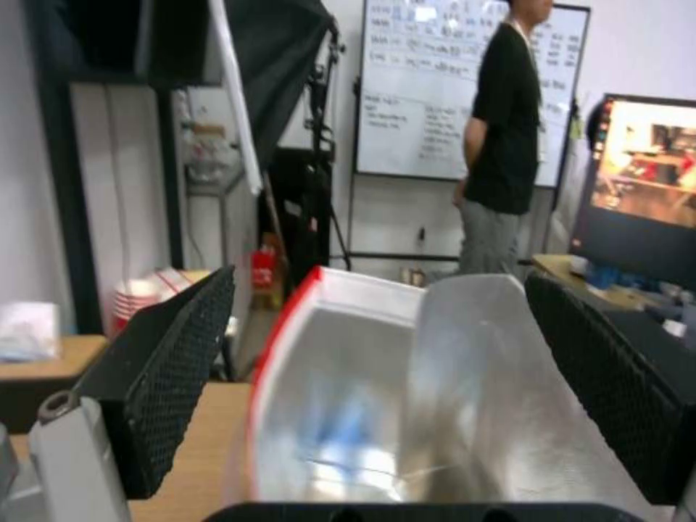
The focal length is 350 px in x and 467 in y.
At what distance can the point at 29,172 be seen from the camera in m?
0.724

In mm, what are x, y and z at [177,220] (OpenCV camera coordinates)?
(-641, -120, 1290)

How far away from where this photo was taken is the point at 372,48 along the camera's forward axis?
224.2 cm

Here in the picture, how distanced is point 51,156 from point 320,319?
0.681 meters

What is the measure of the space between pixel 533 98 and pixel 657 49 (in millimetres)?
1739

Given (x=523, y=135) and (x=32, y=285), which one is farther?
(x=523, y=135)

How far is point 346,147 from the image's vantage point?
2567 millimetres

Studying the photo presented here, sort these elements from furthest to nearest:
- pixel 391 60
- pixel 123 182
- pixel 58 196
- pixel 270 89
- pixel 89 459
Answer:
pixel 391 60, pixel 270 89, pixel 123 182, pixel 58 196, pixel 89 459

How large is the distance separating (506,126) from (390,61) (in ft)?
3.582

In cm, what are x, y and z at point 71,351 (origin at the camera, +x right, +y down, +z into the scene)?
(-49.5, 11.7, 61.5)

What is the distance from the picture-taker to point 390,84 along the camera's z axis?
2.307m

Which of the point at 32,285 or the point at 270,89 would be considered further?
the point at 270,89

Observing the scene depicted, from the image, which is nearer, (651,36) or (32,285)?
(32,285)

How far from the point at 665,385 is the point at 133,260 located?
4.006 ft

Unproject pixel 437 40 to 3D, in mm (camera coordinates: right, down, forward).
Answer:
(554, -1073, 2242)

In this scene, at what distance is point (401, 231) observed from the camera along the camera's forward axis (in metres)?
2.779

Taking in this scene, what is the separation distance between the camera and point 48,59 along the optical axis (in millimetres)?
666

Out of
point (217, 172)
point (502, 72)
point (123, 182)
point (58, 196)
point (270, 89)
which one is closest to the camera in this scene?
point (58, 196)

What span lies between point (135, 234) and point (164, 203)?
0.747ft

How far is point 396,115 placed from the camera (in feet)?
7.757

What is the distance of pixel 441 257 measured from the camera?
2.879 meters

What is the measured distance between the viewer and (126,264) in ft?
3.343

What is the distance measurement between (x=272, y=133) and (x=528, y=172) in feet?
3.369
